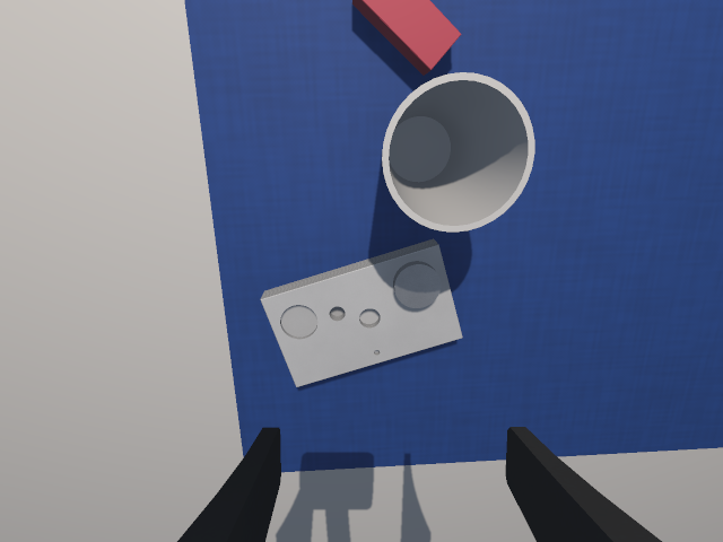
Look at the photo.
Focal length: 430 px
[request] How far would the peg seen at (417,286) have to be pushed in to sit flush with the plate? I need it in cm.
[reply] Around 0.8 centimeters
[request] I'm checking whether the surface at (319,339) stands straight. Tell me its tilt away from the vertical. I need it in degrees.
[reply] Around 89°
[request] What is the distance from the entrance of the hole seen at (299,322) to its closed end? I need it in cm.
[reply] Around 0.4 centimeters
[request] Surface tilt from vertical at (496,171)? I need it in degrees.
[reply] Around 6°
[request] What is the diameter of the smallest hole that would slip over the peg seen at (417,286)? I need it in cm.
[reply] Around 3.2 centimeters
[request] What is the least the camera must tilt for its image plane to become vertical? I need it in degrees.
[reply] Around 72°
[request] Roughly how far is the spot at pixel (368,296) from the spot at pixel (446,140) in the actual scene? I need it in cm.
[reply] Around 11.7 centimeters
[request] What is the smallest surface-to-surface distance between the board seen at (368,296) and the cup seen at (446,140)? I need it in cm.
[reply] Around 3.7 centimeters
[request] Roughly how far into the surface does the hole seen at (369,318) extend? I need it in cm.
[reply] Around 0.7 centimeters
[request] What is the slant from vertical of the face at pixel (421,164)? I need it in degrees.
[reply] Around 90°
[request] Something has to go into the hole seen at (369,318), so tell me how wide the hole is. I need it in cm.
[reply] Around 1.5 centimeters
